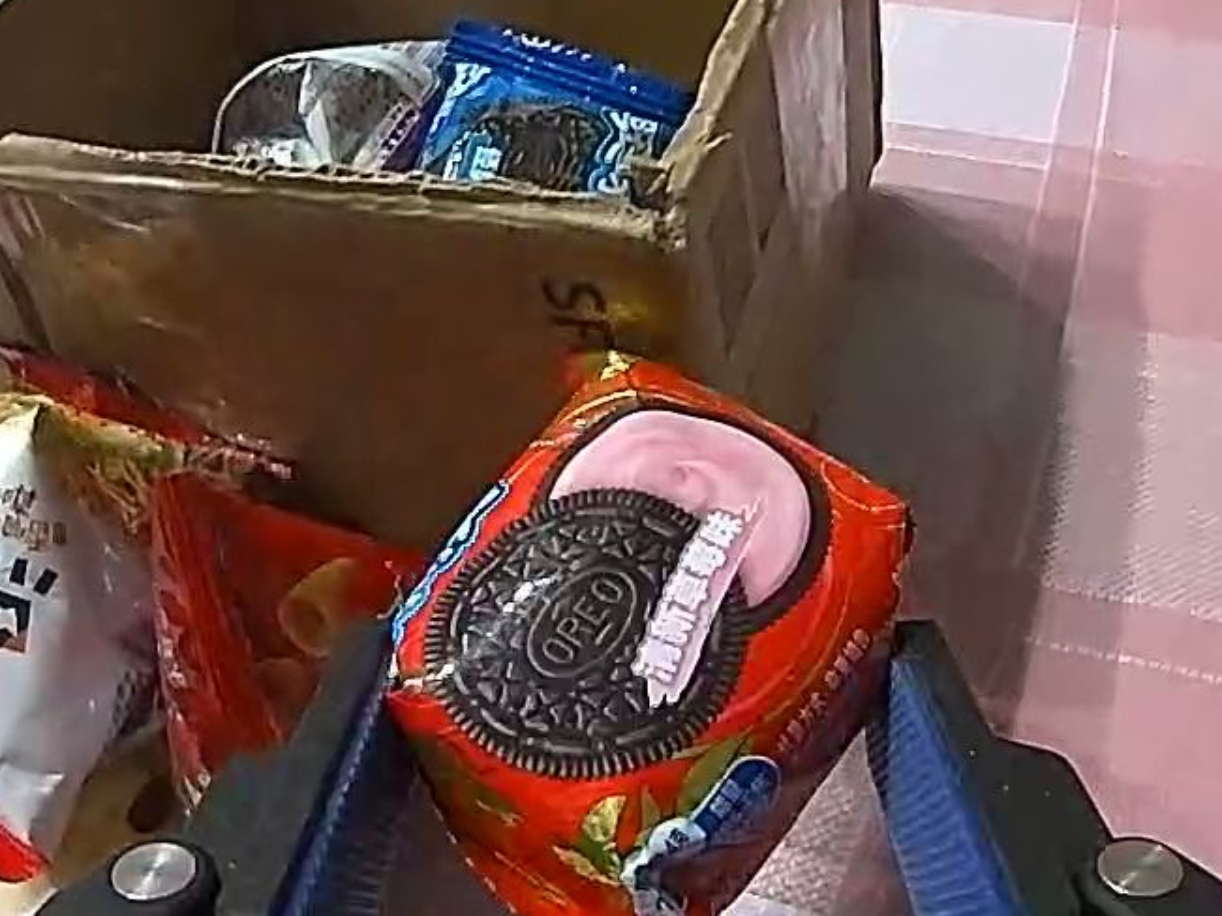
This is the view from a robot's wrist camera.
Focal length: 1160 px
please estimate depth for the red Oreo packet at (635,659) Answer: ~10.6 centimetres
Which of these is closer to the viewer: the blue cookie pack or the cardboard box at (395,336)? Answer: the cardboard box
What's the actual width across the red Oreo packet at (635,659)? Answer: ~4.5 centimetres
